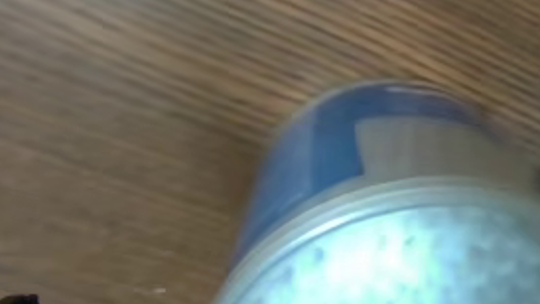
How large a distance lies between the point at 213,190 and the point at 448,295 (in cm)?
9.6

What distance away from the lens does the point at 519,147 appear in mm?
172

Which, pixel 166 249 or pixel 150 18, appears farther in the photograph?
pixel 166 249

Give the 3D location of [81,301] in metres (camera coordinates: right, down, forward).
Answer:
(-0.054, 0.043, 0.200)

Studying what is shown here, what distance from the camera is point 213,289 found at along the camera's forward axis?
195mm

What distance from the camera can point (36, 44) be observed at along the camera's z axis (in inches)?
6.88

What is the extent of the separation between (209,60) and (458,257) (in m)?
0.096

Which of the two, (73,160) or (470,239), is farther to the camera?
(73,160)

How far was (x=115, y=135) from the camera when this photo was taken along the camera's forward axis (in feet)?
0.595

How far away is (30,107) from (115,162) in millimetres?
26

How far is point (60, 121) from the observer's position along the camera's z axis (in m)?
0.181

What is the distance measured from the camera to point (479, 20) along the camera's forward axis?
6.36 inches

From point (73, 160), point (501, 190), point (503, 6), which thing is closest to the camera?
point (501, 190)

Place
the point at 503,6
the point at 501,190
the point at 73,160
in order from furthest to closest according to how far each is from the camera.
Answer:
1. the point at 73,160
2. the point at 503,6
3. the point at 501,190

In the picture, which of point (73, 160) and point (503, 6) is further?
point (73, 160)

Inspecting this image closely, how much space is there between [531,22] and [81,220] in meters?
0.136

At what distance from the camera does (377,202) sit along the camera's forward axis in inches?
3.78

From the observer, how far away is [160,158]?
0.183 meters

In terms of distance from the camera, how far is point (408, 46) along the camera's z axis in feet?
0.544

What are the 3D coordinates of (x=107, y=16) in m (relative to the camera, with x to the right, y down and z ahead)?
(-0.041, -0.035, 0.170)

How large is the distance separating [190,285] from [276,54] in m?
0.074

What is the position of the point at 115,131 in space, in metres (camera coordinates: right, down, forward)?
(-0.041, -0.006, 0.181)

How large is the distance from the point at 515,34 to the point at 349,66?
0.148 ft
